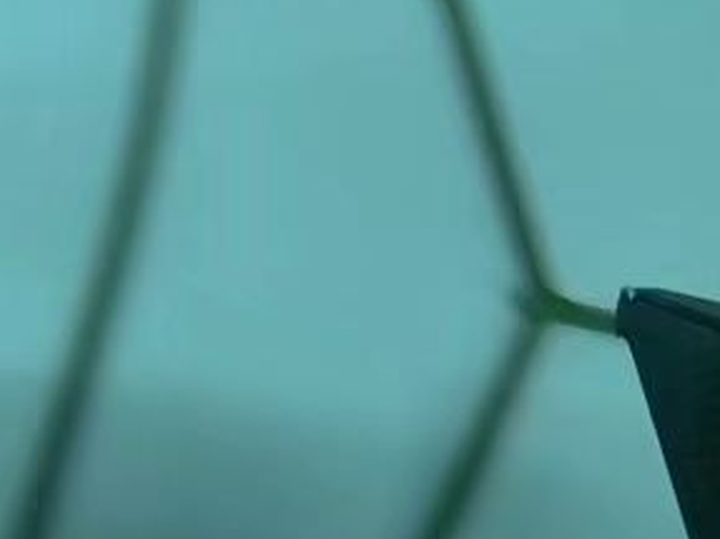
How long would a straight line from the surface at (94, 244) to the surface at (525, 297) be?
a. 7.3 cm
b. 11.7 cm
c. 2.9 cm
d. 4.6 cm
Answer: a.
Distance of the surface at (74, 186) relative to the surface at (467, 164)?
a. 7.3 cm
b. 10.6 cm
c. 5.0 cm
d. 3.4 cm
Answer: a.
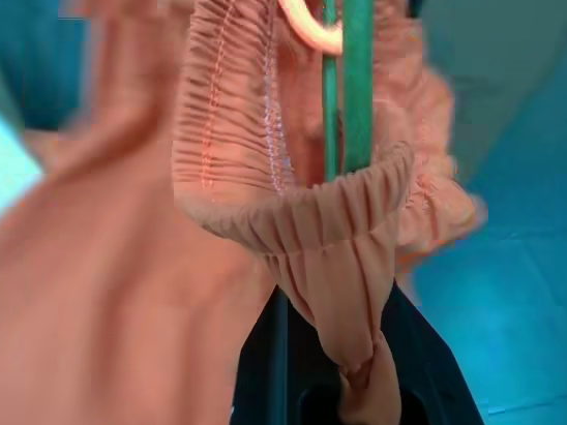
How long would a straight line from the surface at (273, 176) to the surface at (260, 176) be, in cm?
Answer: 0.4 cm
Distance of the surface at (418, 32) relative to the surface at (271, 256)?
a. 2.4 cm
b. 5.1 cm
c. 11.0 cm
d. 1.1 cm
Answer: c.
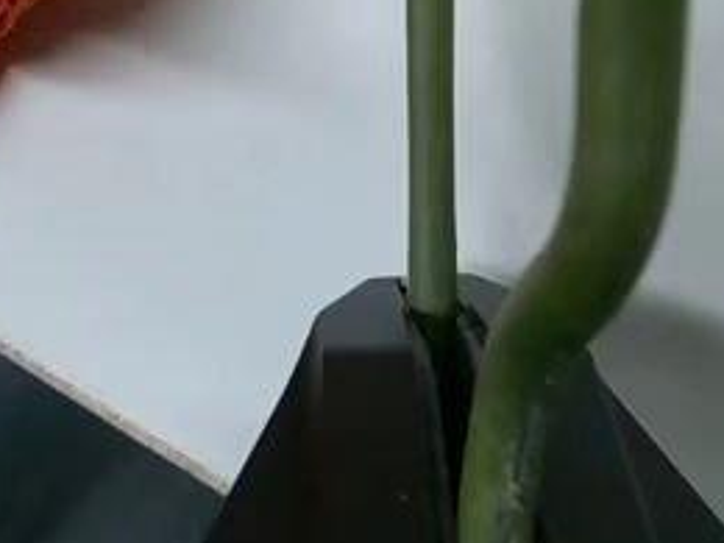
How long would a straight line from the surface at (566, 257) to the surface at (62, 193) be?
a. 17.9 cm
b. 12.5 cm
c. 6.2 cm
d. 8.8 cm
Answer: d.
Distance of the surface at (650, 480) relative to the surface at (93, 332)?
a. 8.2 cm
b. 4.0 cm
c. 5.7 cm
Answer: a.
